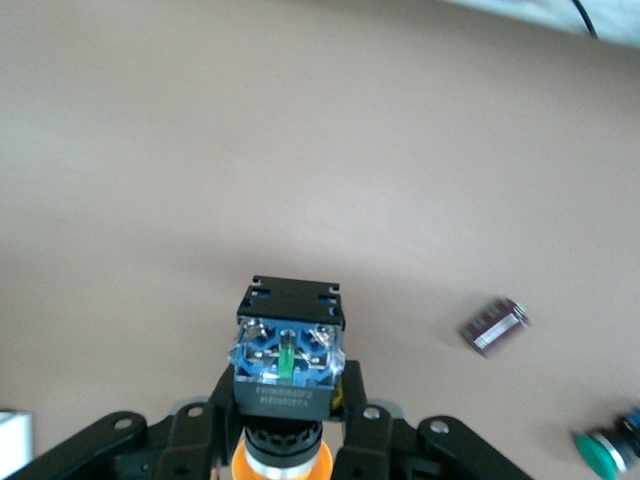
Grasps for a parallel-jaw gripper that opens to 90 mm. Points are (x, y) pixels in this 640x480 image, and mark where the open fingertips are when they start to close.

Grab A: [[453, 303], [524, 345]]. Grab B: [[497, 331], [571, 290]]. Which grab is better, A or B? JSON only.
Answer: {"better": "A", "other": "finger_hits_object"}

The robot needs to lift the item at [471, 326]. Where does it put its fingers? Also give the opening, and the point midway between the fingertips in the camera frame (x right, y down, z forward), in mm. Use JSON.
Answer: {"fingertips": [[471, 302], [510, 344]], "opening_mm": 51, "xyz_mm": [153, 74, 350]}

